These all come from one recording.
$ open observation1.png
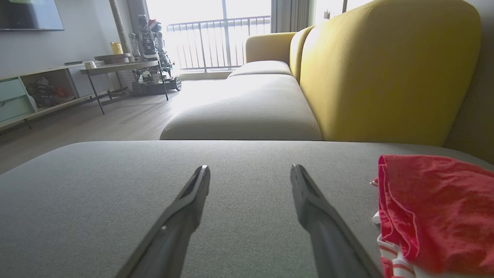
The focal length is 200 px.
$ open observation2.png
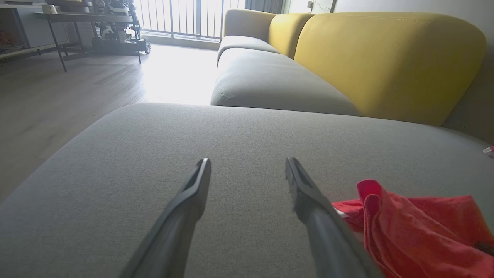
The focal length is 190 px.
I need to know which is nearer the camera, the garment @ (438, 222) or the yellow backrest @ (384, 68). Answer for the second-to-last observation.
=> garment
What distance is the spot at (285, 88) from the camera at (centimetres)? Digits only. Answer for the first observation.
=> 104.1
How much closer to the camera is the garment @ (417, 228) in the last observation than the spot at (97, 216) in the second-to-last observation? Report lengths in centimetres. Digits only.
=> 8.3
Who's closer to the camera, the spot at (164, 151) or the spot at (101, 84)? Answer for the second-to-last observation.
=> spot at (164, 151)
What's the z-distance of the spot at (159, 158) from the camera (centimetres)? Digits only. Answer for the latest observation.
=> 27.5
